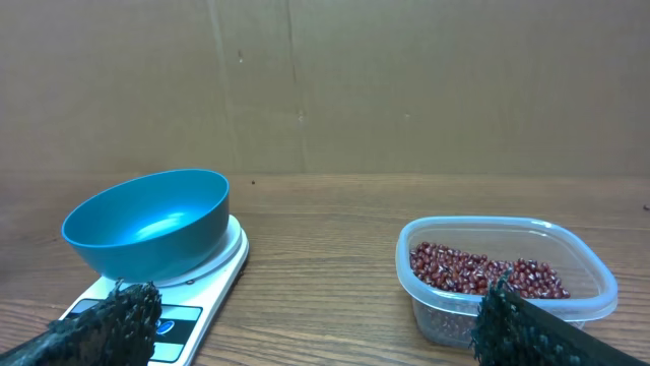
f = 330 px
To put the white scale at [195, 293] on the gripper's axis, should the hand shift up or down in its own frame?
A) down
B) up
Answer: A)
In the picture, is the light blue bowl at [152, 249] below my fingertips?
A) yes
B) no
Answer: B)
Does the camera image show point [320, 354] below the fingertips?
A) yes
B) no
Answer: A)
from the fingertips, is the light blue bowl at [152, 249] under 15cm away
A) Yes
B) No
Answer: B)
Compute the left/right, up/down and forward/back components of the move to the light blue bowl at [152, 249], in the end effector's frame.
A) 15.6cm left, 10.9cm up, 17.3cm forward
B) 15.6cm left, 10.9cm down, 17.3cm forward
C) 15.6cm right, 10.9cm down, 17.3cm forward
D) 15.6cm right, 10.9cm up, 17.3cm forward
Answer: B)
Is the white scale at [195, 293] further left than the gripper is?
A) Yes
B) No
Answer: A)
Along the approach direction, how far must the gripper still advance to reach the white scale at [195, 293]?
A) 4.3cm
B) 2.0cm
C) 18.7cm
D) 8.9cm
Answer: C)
